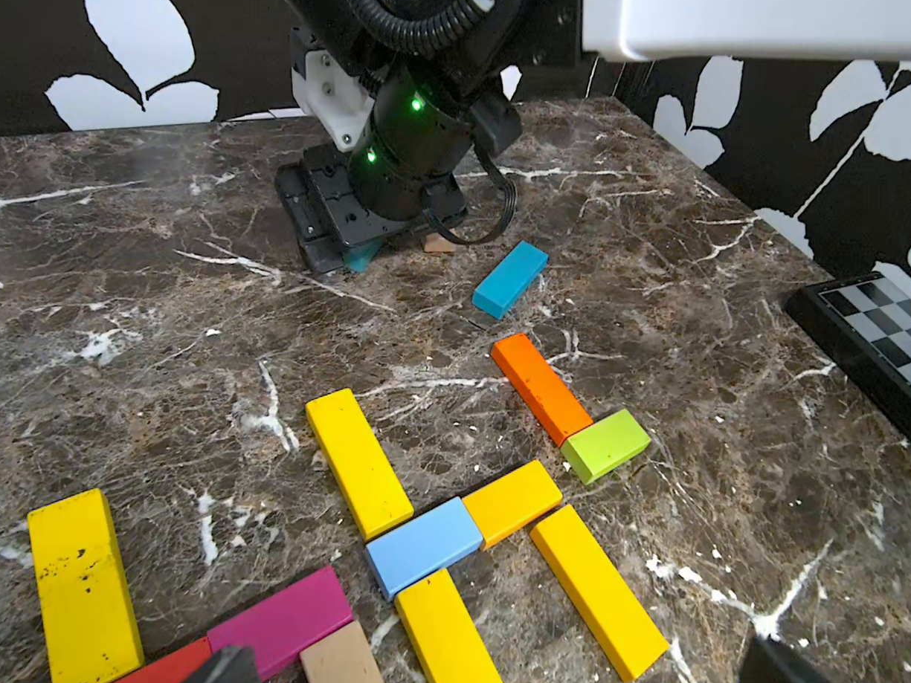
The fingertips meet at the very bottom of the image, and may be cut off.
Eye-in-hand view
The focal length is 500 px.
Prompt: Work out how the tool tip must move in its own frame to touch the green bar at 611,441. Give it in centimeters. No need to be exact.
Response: 8 right; 11 down; 23 forward

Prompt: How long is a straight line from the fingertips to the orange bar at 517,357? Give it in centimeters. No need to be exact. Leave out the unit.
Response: 29

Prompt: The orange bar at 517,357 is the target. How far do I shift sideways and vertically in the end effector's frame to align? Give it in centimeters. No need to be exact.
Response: 2 right; 7 down

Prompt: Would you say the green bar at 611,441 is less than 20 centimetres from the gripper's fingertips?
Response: no

